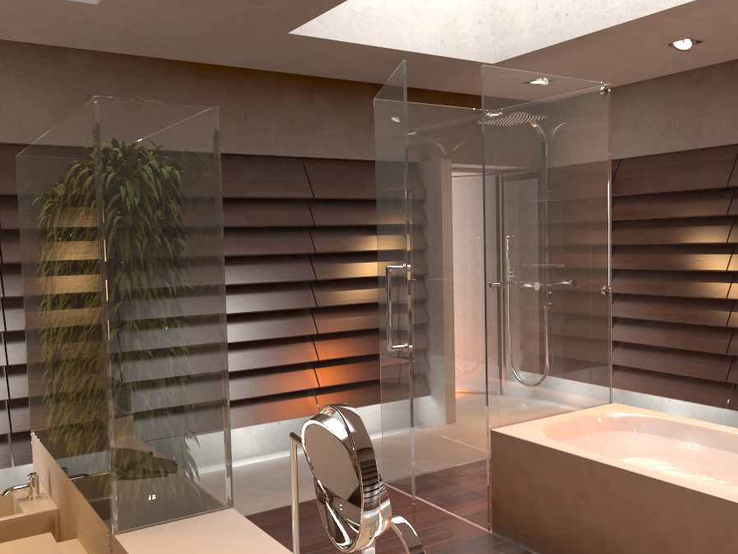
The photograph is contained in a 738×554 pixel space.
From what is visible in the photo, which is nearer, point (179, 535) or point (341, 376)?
point (179, 535)

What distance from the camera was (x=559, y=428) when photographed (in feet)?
11.7

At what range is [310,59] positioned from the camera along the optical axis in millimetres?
4419

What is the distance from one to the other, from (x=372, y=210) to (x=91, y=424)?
3464mm

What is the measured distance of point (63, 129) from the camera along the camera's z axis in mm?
2292

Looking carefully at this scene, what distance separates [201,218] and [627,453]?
225 cm

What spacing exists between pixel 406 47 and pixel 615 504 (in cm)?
273

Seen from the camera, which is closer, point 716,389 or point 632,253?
point 716,389

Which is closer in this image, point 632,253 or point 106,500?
point 106,500

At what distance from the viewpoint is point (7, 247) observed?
4071 millimetres

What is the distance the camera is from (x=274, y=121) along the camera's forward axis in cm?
498

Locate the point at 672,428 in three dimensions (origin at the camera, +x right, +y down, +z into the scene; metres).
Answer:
(1.47, 0.74, 3.54)

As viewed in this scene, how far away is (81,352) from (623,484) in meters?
2.04

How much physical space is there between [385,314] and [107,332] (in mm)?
2117

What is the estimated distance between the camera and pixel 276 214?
496 centimetres

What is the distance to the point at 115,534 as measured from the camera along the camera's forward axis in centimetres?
202

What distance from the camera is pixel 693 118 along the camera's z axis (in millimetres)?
5206

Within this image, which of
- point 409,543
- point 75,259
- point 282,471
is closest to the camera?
point 409,543

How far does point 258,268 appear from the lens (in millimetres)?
4909

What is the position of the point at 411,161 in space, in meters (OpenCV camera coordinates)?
(0.25, -0.67, 4.27)

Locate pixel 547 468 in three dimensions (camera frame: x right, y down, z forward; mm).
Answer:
(775, 828, 3157)

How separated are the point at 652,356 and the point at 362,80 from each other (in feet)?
9.76

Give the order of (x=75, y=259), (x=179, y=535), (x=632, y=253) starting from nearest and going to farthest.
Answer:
(x=179, y=535), (x=75, y=259), (x=632, y=253)
